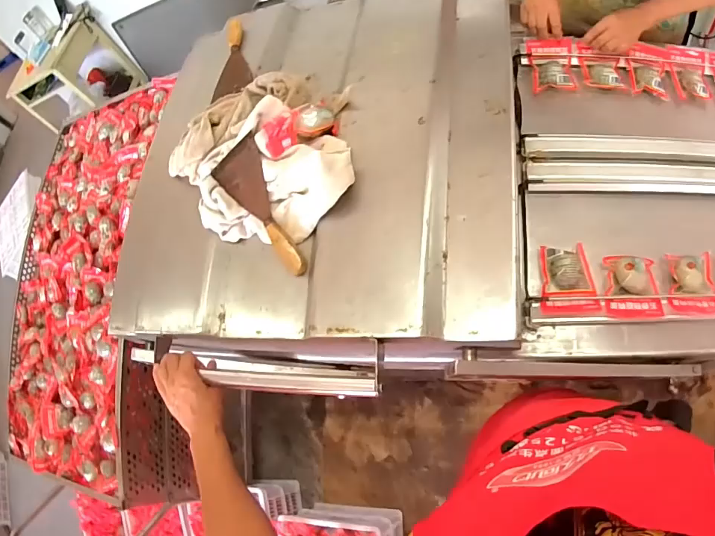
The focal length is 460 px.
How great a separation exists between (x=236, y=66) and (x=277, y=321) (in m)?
0.51

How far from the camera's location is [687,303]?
0.57 meters

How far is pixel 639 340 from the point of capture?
1.981 ft

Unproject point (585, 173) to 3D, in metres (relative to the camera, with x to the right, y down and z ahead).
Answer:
(0.393, -0.173, 0.724)

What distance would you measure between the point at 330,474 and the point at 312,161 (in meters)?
1.25

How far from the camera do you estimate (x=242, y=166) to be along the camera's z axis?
26.61 inches

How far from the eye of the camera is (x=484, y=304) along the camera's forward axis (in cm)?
55.2

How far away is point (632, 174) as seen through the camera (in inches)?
27.63

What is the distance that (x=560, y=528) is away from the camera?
0.23 m

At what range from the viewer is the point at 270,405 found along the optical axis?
155.8cm

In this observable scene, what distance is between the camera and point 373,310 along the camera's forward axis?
0.57 metres

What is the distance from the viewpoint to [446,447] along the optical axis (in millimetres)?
1358

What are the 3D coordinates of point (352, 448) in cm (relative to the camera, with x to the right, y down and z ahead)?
(-4.2, 62.1, 152.7)

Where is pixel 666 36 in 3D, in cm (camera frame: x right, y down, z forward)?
(71.5, -60.3, 84.3)

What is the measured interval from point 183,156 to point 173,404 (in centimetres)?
37.7

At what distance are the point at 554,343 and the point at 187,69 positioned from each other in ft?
3.09
